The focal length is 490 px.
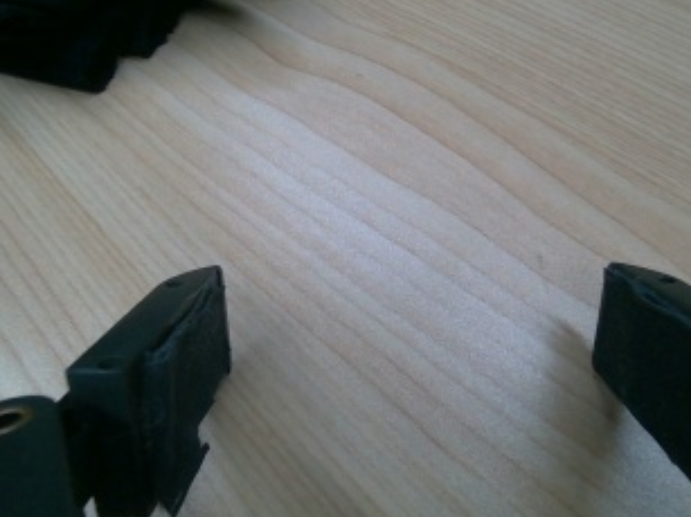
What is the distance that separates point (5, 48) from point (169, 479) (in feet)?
0.480

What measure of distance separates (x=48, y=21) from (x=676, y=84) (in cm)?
18.4

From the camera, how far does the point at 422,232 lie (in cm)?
11.8

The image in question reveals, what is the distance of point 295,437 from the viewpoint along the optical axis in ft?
0.317

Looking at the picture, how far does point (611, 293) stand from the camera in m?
0.082

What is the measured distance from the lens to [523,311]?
107mm

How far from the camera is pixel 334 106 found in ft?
0.455

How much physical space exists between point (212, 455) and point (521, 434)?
0.060 m

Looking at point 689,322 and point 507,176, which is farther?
point 507,176

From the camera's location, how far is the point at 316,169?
0.420ft

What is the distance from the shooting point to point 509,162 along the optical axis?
0.416ft

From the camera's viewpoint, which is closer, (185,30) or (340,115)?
(340,115)

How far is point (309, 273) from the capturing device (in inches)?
4.47

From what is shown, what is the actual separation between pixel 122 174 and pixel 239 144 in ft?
0.101

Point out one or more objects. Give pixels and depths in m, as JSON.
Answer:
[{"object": "glove", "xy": [28, 32], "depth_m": 0.145}]

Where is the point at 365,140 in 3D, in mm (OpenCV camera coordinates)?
(6, -32, 132)

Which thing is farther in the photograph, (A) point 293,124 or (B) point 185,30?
(B) point 185,30

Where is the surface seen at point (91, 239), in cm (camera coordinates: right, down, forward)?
(-6.1, -0.5, 12.0)
